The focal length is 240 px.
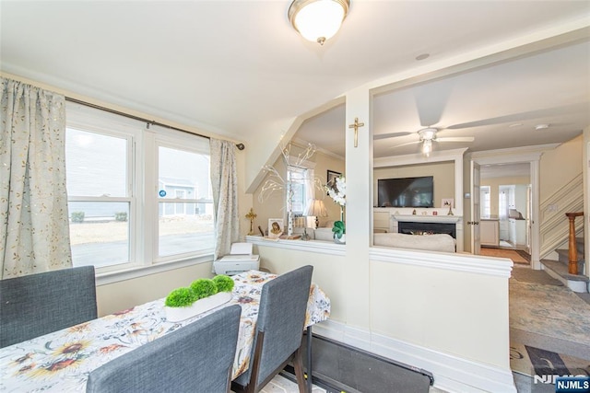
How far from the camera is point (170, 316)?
118 centimetres

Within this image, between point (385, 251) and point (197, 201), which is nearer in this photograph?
point (385, 251)

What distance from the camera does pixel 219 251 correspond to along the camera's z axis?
9.31ft

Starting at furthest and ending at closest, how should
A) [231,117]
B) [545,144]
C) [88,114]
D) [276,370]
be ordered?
1. [545,144]
2. [231,117]
3. [88,114]
4. [276,370]

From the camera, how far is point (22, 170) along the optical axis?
1.61 meters

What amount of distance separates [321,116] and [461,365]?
266 cm

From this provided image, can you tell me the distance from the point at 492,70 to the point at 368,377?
8.55ft

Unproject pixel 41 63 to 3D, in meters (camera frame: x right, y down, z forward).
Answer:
(-1.69, -0.89, 1.62)

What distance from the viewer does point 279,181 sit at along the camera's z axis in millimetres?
3699

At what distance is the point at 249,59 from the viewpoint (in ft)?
5.54

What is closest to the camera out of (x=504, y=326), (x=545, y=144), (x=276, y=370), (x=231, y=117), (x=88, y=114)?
(x=276, y=370)

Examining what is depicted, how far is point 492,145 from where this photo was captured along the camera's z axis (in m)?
4.64

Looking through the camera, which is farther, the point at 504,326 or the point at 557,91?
the point at 557,91

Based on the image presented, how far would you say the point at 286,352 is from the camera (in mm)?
1339

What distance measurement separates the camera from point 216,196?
9.43ft

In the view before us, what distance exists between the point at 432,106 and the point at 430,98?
0.23m

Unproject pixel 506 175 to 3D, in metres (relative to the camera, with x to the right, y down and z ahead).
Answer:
(6.89, -0.69, 7.93)

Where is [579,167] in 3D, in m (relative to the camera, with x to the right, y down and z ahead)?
(5.08, -0.53, 4.35)

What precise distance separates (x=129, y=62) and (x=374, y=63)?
173cm

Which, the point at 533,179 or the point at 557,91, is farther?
the point at 533,179

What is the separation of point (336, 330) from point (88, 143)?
273 cm

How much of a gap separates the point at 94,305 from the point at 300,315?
1.23 meters

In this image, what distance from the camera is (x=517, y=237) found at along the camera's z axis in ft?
25.2
